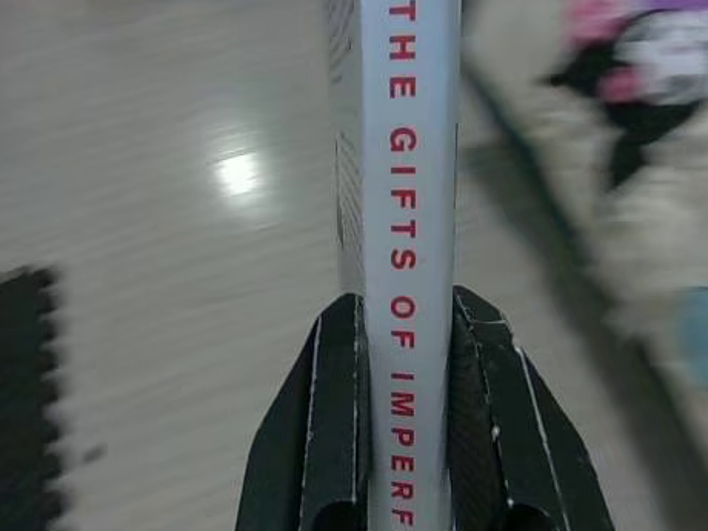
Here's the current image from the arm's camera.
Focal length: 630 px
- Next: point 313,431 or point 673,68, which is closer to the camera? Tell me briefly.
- Point 313,431, I think.
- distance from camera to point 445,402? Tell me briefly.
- Close to 9 cm.
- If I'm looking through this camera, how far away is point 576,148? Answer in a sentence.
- That's 67 cm.
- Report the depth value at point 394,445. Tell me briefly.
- Looks like 9 cm.
